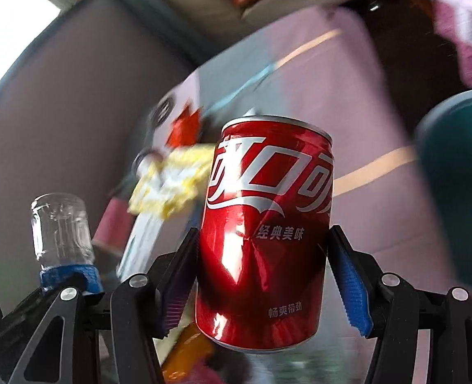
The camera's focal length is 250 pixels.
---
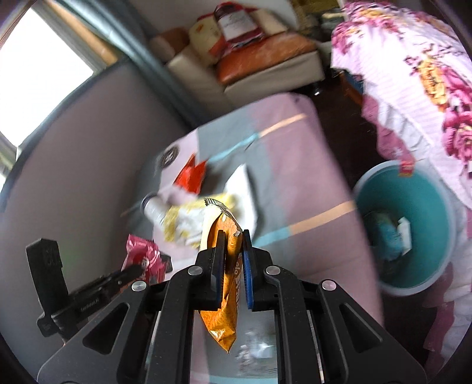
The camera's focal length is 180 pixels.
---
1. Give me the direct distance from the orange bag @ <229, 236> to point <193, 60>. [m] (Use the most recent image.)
Estimated: 1.140 m.
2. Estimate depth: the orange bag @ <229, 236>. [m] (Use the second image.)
It's 0.114 m away.
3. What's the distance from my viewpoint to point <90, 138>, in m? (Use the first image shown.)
It's roughly 0.643 m from the lens.
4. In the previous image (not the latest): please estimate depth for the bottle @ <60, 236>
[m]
0.198 m.
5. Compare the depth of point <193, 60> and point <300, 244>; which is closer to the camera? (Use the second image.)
Point <300, 244> is nearer the lens.
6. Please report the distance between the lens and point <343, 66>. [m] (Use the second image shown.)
It's about 0.471 m away.
